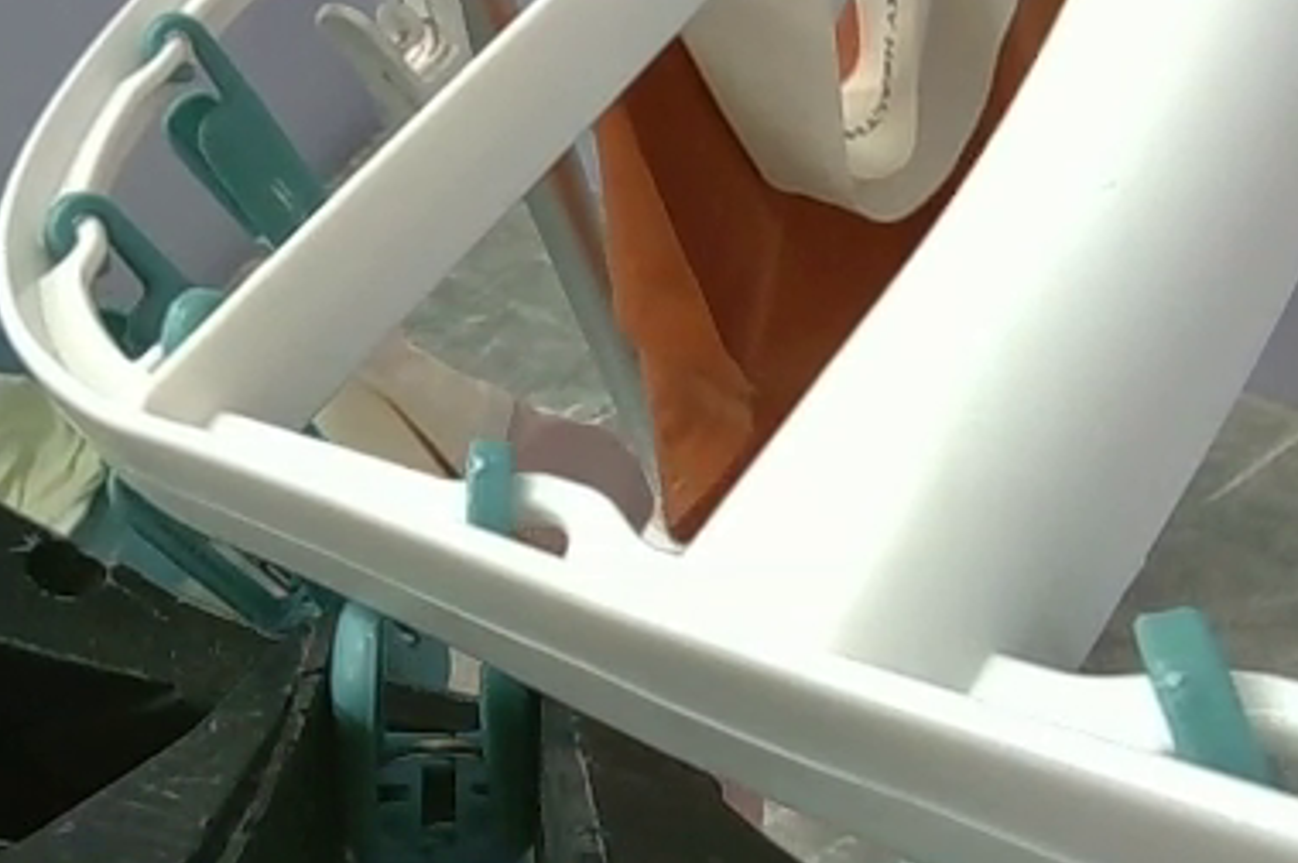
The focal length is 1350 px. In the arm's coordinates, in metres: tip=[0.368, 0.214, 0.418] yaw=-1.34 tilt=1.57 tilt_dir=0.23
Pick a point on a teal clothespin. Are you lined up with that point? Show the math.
Teal clothespin: pixel (446, 779)
Going straight down, the gripper lands at: (440, 656)
Error right in the image ≈ 0.005 m
Error up in the image ≈ -0.020 m
Image right, in the arm's axes = (cos(yaw), sin(yaw)) = (cos(-1.34), sin(-1.34)) = (0.229, -0.973)
Image up, in the arm's axes = (-sin(yaw), cos(yaw)) = (0.973, 0.229)
Move = error right * image right + error up * image up = 0.005 * (0.229, -0.973) + (-0.020) * (0.973, 0.229) = (-0.018, -0.009) m
Goal = tip + move = (0.368, 0.214) + (-0.018, -0.009) = (0.350, 0.205) m
Distance to move = sqrt((-0.018)^2 + (-0.009)^2) = 0.02012 m
Lined up (within 0.02 m)? 0.02012 >= 0.02, so no
